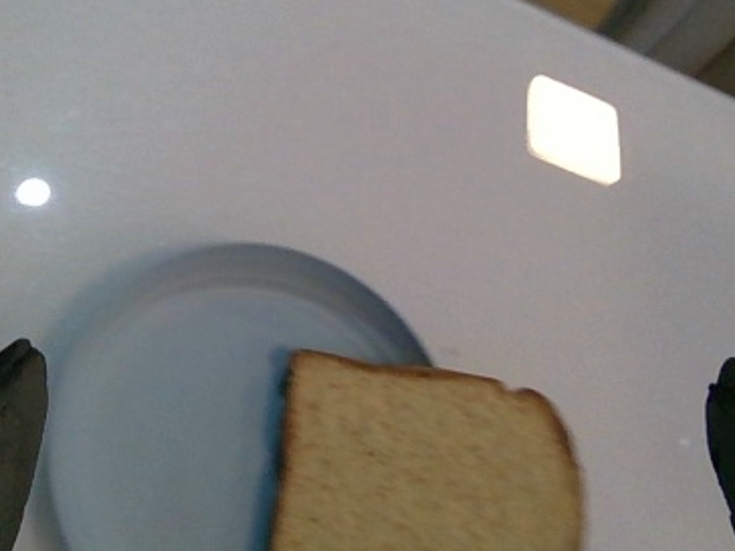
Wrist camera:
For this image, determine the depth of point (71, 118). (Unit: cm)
43.7 centimetres
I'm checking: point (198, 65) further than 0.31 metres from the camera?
Yep
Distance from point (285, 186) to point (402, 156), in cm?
9.7 centimetres
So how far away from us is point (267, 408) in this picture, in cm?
40.2 centimetres
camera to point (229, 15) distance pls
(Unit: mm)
535 millimetres
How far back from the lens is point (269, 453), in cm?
39.1 centimetres
